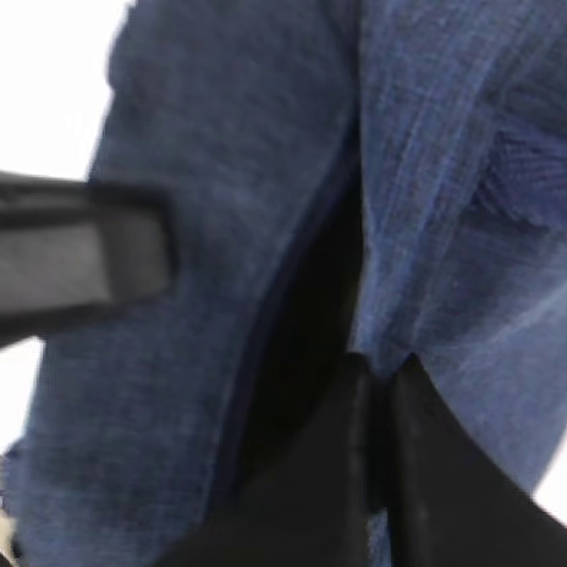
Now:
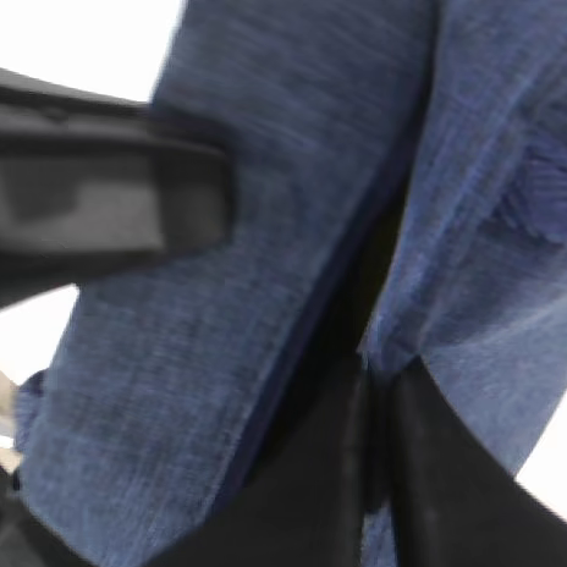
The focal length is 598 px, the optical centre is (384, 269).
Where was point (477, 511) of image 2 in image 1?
on the gripper
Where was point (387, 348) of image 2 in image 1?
moved
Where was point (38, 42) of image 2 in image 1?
[75, 127]
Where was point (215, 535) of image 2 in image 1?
on the gripper
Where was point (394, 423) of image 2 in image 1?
on the gripper
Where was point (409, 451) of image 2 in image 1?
on the gripper
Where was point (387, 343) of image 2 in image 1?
moved
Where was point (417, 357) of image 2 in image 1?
moved
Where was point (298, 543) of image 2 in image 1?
on the gripper
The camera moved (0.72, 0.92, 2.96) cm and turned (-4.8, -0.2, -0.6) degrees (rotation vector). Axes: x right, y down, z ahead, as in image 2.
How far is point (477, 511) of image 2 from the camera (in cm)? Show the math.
Match in image 1: it moves with the camera, so can't triangulate
Depth by eye ≈ 6.9 cm
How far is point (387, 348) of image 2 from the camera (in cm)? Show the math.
Match in image 1: it moved, so can't triangulate
Depth by eye ≈ 10.9 cm
